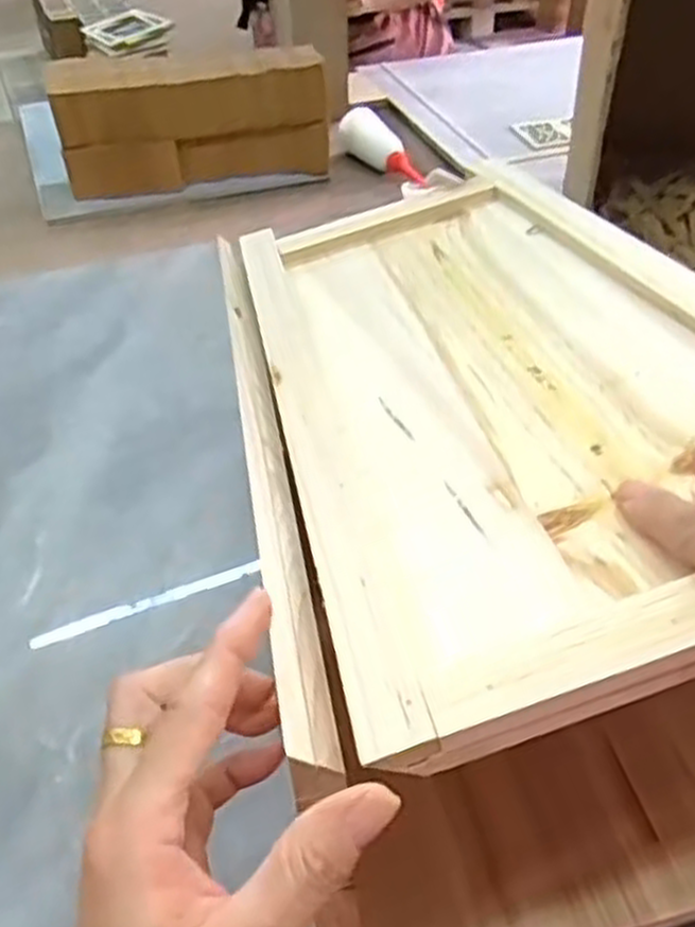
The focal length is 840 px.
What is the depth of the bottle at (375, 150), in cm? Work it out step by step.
Edge pixels: (352, 108), (422, 185)
True span ≈ 15.0 cm
Apparent span = √((422 - 352)² + (185 - 108)²) = 104 px
Distance from the camera = focal length · true span / apparent span = 840 · 15.0 / 104 = 121.2 cm
